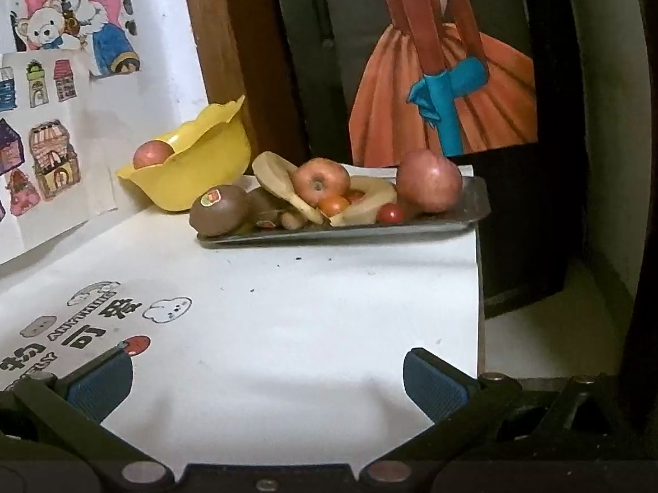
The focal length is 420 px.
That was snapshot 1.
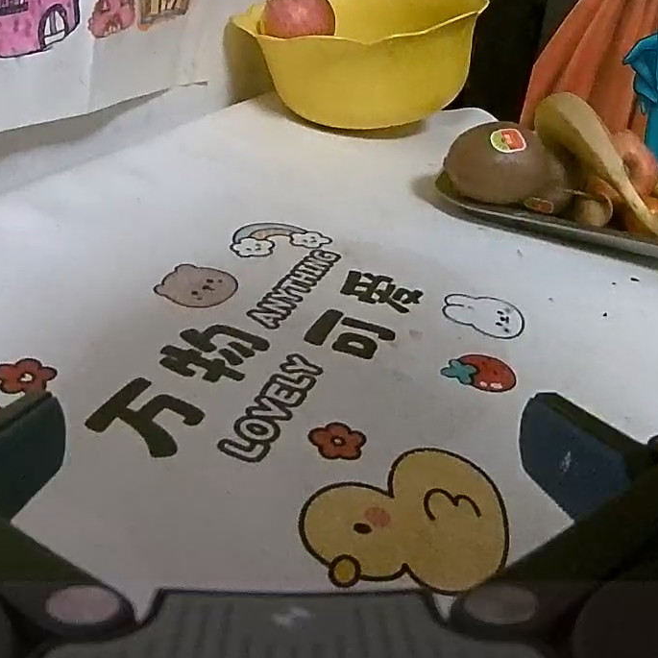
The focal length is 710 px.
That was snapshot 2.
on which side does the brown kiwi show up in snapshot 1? left
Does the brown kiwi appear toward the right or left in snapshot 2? right
